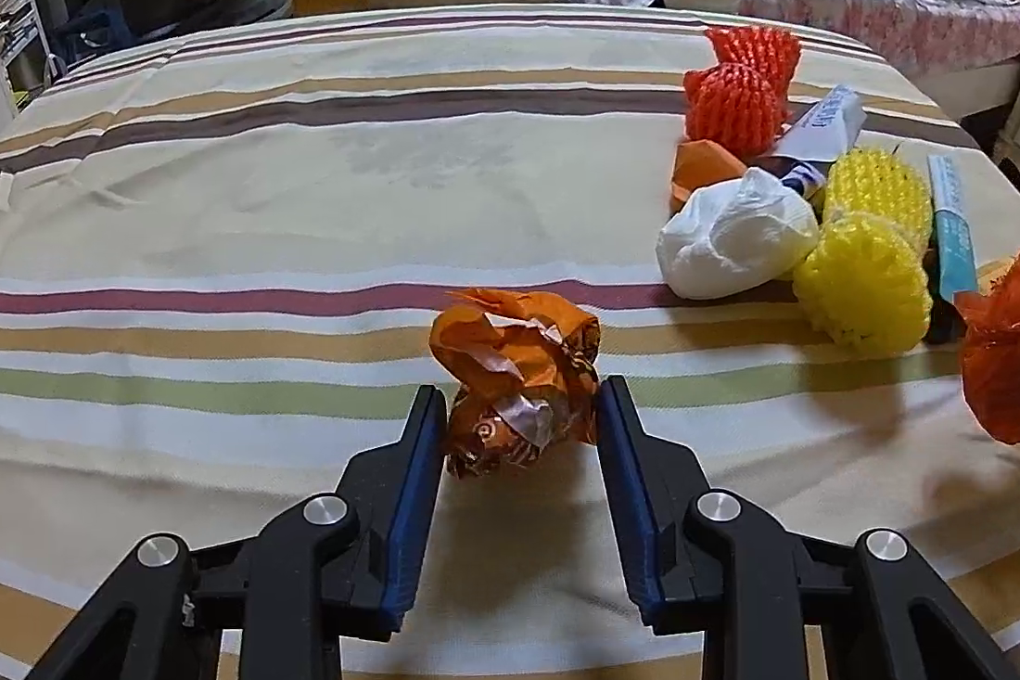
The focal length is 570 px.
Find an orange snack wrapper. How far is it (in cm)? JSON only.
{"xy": [519, 355], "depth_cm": 11.6}
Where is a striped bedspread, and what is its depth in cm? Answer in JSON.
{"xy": [179, 292], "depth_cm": 19.3}
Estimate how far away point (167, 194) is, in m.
0.239
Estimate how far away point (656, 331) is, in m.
0.185
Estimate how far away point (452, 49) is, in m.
0.352
